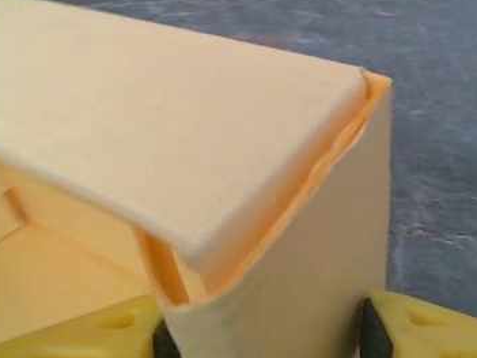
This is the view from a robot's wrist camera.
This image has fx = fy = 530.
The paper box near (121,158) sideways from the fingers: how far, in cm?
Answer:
2.0 cm left
